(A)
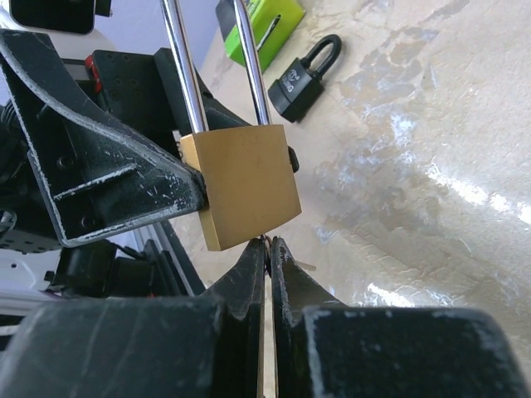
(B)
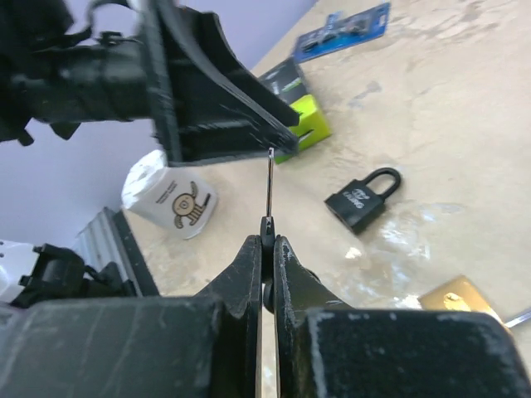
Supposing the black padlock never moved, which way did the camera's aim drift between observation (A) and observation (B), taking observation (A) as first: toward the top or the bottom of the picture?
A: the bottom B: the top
B
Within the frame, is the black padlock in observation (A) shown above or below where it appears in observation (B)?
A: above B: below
A
